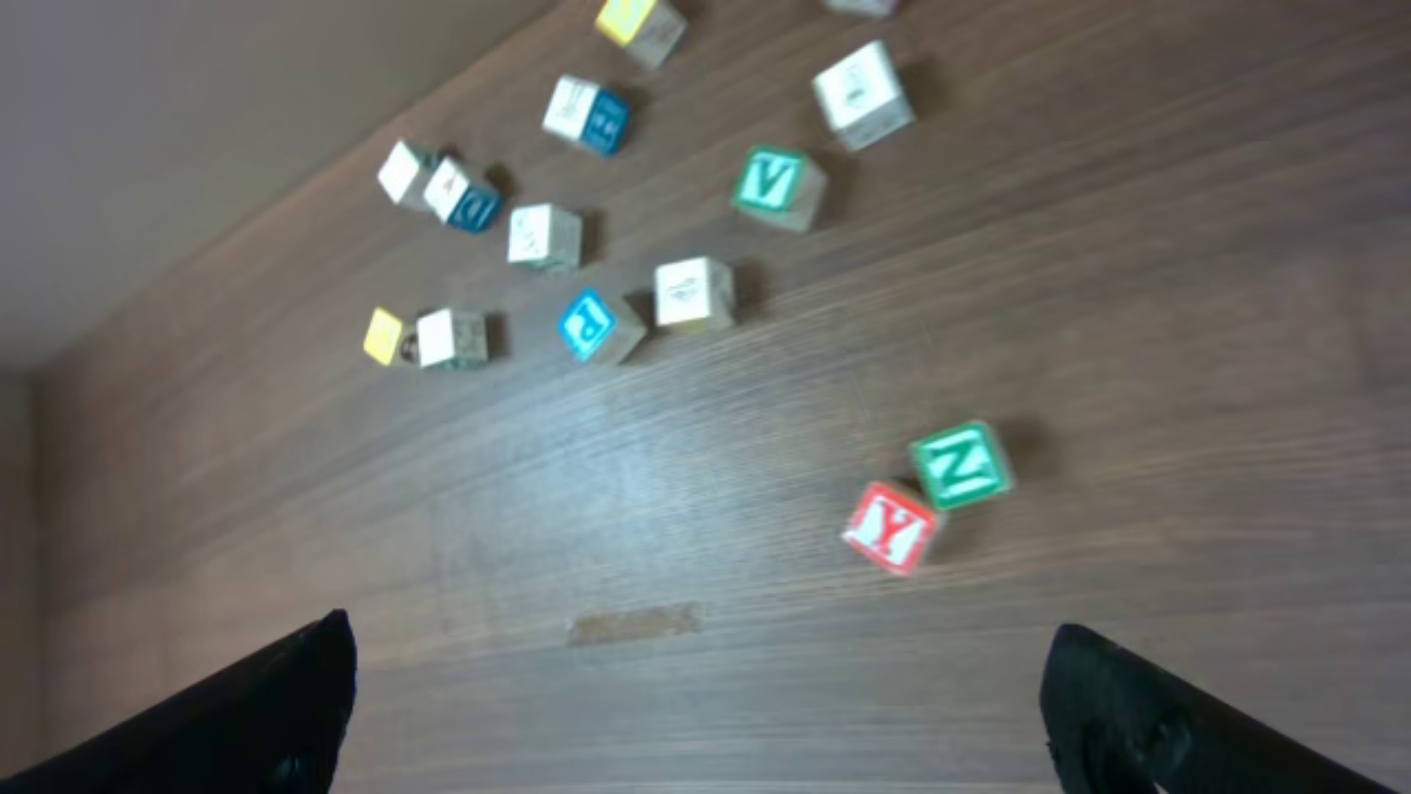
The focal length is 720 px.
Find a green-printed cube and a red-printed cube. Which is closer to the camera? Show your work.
Green-printed cube: at (781, 188), depth ~ 33.5 cm
Red-printed cube: at (894, 528), depth ~ 30.0 cm
Compare the depths: 30.0 < 33.5
Closer: red-printed cube
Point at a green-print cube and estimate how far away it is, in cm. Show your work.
Position in the image: (962, 466)
Opposite edges: (920, 480), (1004, 452)
Span in the image = sqrt((1004 - 920)**2 + (480 - 452)**2) = 89 px
Real span ~ 3.4 cm
Depth = focal length * real span / span in the image = 720 * 3.4 / 89 = 27.5 cm
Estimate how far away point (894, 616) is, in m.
0.327
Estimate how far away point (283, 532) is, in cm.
56.3
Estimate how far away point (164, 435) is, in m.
0.665
